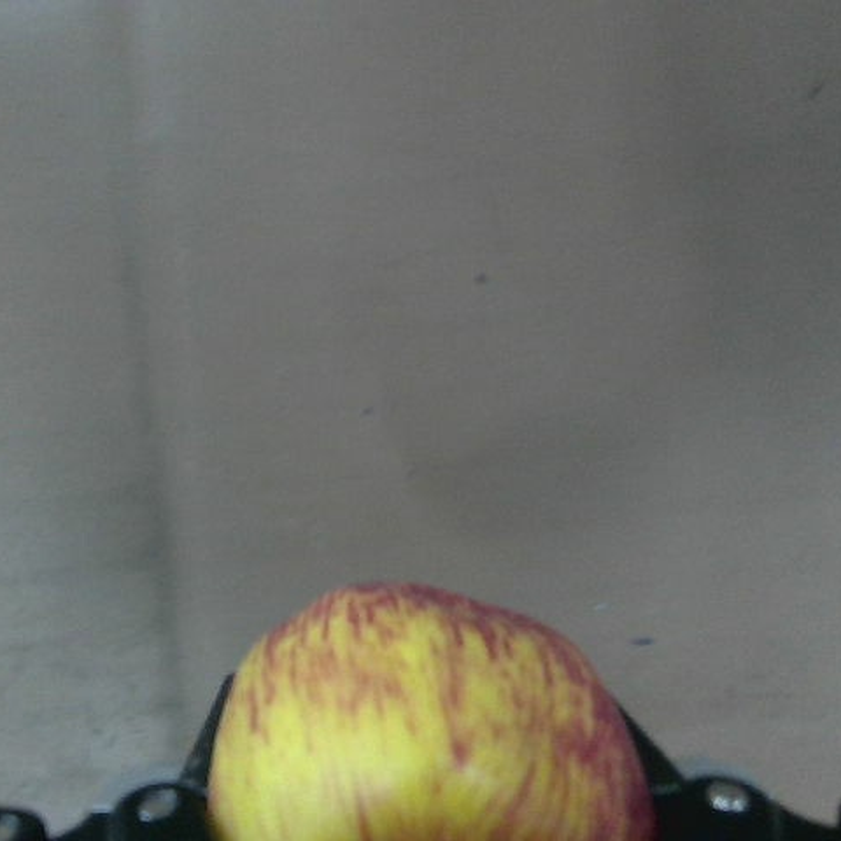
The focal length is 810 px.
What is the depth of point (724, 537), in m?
0.23
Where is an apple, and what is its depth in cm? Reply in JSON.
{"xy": [405, 710], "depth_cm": 10.9}
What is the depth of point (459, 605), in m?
0.13
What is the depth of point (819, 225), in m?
0.23
